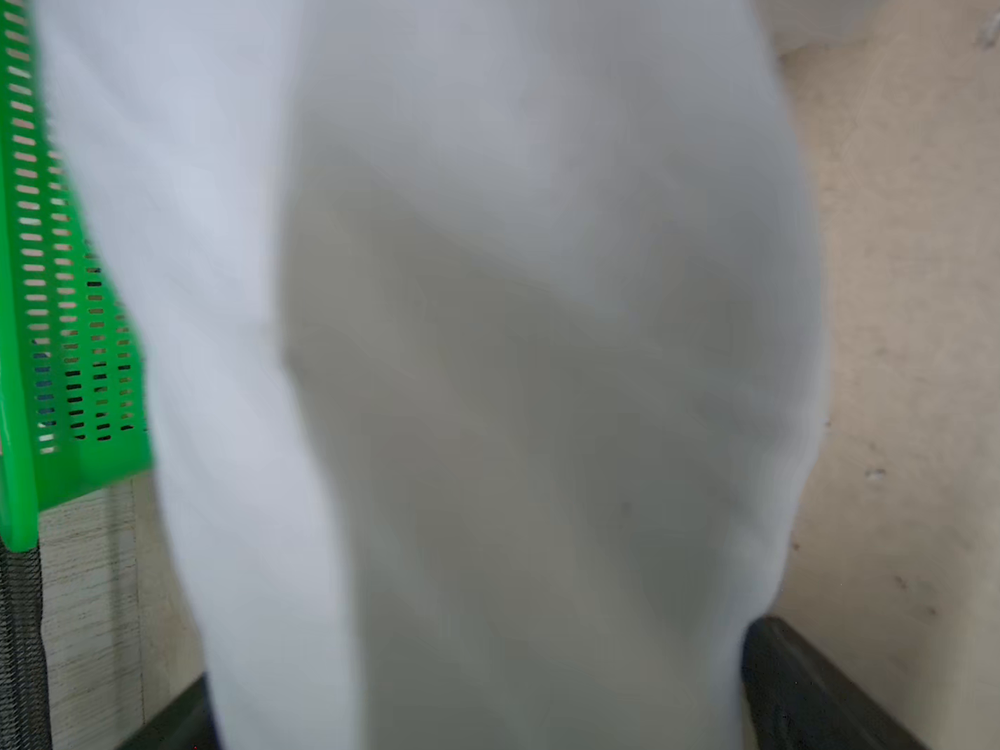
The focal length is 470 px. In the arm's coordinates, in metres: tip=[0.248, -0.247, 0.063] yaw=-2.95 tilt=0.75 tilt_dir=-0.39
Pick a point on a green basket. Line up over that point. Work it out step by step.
Green basket: at (62, 345)
Spot straight below the gripper: (646, 546)
Gap right in the picture ≈ -0.298 m
Gap up in the picture ≈ 0.053 m
Picture right, in the arm's axes = (cos(yaw), sin(yaw)) = (cos(-2.95), sin(-2.95)) = (-0.982, -0.190)
Picture up, in the arm's axes = (-sin(yaw), cos(yaw)) = (0.190, -0.982)
Move = gap right · picture right + gap up · picture up = -0.298 · (-0.982, -0.190) + 0.053 · (0.190, -0.982) = (0.303, 0.005) m
Target = tip + move = (0.248, -0.247) + (0.303, 0.005) = (0.551, -0.242) m
Length of the move = √(0.303² + 0.005²) = 0.303 m
Lined up before the move (within 0.02 m)? 0.303 ≥ 0.02, so no
